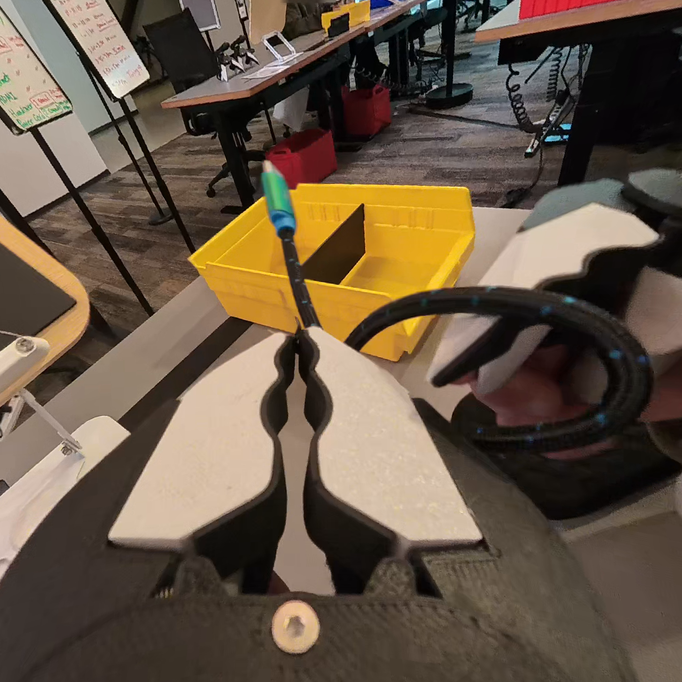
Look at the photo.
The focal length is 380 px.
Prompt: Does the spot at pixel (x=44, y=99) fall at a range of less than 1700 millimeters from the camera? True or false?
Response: true

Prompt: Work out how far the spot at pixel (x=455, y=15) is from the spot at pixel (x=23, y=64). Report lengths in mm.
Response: approx. 3151 millimeters

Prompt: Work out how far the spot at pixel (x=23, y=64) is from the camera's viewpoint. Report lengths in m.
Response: approx. 1.06 meters

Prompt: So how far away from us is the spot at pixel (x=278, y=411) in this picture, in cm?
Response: approx. 10 centimeters

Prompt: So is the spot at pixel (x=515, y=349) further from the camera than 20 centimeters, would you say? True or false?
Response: false

